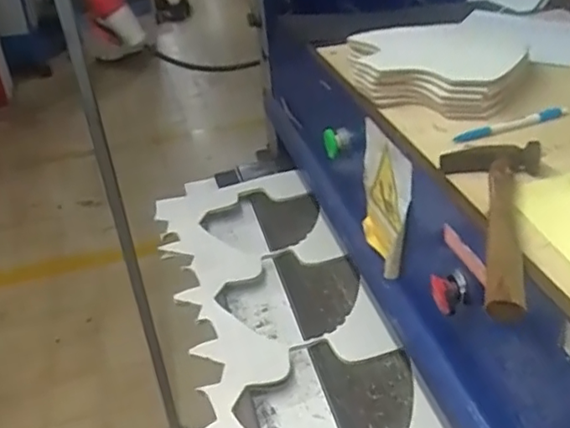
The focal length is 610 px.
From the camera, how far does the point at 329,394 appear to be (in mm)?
771

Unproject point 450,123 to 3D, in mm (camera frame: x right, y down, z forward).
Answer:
(183, -99, 673)

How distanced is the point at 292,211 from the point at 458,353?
53.9 cm

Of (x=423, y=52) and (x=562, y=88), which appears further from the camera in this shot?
(x=423, y=52)

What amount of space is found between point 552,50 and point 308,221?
0.464 meters

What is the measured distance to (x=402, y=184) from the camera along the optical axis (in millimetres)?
638

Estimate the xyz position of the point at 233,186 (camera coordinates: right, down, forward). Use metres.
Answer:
(-0.103, -0.054, 1.216)

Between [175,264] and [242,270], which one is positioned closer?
[242,270]

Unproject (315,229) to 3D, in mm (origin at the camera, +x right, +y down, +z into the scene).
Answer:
(51, 26, 1019)

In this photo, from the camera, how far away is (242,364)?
2.663 ft

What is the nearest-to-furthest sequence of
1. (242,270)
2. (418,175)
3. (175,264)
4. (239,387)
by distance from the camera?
(418,175), (239,387), (242,270), (175,264)

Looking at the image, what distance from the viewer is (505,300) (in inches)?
15.24

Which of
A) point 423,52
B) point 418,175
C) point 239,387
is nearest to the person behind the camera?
point 418,175

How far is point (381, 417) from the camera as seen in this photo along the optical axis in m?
0.726

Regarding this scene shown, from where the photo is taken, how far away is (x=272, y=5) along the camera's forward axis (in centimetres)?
114.9

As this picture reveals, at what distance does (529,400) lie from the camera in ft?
1.572

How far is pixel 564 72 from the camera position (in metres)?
0.741

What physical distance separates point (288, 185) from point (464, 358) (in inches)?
26.54

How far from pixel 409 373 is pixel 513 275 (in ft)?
1.302

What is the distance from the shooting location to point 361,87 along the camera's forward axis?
2.442 feet

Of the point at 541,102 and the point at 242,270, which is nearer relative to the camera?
the point at 541,102

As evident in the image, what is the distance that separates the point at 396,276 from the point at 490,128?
0.645ft

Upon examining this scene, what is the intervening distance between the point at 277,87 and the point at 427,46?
1.391 ft
